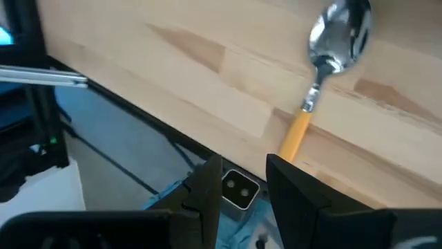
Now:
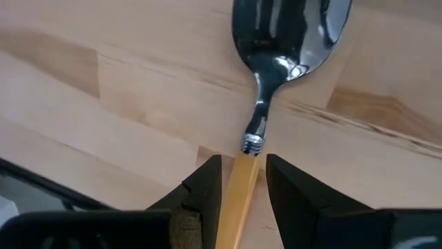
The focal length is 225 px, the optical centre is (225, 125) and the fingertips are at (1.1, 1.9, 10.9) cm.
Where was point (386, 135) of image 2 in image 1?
[386, 108]
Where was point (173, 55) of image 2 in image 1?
[272, 54]
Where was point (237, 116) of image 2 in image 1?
[301, 91]
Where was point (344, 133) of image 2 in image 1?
[362, 105]
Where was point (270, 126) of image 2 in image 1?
[319, 98]
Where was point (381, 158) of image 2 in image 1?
[383, 121]
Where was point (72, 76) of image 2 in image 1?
[205, 60]
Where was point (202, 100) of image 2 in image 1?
[283, 81]
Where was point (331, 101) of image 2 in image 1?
[356, 86]
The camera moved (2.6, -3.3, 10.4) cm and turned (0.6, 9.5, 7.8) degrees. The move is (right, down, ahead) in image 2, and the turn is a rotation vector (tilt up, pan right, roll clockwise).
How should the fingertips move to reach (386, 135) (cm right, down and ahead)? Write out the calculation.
Match in image 1: (386, 108)
Lens distortion: small
With the camera's turn undone = (386, 108) rotated by (-0.6, -9.5, -7.8) degrees = (332, 95)
Disparity in x = 332 - 386 = -54 px
Pixels from centre = 332 - 225 = 107 px
Depth = (focal length × move right - pixels from centre × move ahead) / disparity = (225 × 2.6 - 107 × 10.4) / (-54) = (585 - 1112.8) / (-54) = -527.8 / (-54) = 9.8 cm
Right of the camera ≈ 7.2 cm
Down from the camera ≈ 0.5 cm
Offset = (right, down, depth) - fingertips = (7.2, 0.5, 9.8) - (1.1, 1.9, 10.9) = (6.1, -1.4, -1.1) cm
Would closing now pinch that exact spot? no
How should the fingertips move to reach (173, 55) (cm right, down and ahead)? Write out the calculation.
Match in image 1: (272, 54)
Lens distortion: small
With the camera's turn undone = (272, 54) rotated by (-0.6, -9.5, -7.8) degrees = (224, 55)
Disparity in x = 224 - 173 = 51 px
Pixels from centre = 224 - 225 = -1 px
Depth = (focal length × move right - pixels from centre × move ahead) / disparity = (225 × 2.6 - (-1) × 10.4) / 51 = (585 - (-10.4)) / 51 = 595.4 / 51 = 11.7 cm
Right of the camera = (x - centre x) × depth / focal length = (173 - 225) × 11.7 / 225 = -2.7 cm
Down from the camera = (y - centre y) × depth / focal length = (55 - 125) × 11.7 / 225 = -3.6 cm
Offset = (right, down, depth) - fingertips = (-2.7, -3.6, 11.7) - (1.1, 1.9, 10.9) = (-3.8, -5.5, 0.8) cm
Would closing now pinch that exact spot? no
